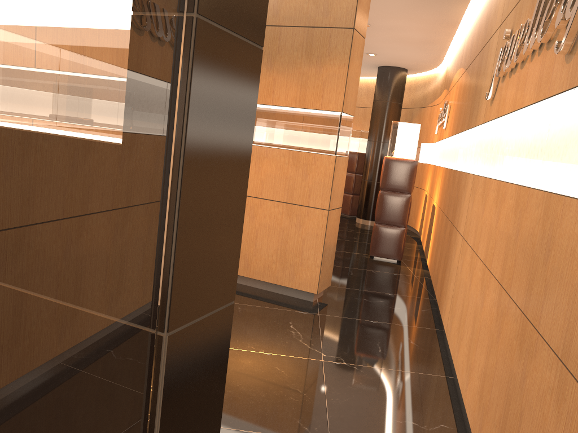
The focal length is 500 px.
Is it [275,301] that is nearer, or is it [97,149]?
[97,149]

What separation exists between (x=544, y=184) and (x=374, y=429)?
162 cm

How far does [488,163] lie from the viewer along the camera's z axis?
3.46 metres

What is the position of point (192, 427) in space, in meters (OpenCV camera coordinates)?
(-0.32, 0.70, 1.66)

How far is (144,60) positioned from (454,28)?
21.5ft

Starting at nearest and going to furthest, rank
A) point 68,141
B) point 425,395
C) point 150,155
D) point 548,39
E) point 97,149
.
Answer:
point 68,141
point 97,149
point 150,155
point 548,39
point 425,395

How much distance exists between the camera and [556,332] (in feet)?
5.50

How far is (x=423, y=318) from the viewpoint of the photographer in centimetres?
487

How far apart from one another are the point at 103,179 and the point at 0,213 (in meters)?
0.28

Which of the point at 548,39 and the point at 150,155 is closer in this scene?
the point at 150,155

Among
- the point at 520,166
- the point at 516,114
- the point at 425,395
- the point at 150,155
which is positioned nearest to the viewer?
the point at 150,155

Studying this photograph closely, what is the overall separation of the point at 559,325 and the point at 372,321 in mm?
2978

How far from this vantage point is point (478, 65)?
15.7 feet

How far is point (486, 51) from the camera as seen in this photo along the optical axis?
14.3ft

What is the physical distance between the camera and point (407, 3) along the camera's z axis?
5.94m

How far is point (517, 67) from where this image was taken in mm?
2958

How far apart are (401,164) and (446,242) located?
2211 millimetres

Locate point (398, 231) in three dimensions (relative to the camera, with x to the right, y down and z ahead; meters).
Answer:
(1.57, 0.21, 7.19)

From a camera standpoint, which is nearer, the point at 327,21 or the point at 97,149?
the point at 97,149

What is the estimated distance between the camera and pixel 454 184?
5.20 metres

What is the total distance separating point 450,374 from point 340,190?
6.65ft

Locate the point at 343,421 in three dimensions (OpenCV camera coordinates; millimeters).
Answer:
(309, 1163, 2837)

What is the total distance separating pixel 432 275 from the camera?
6.04m
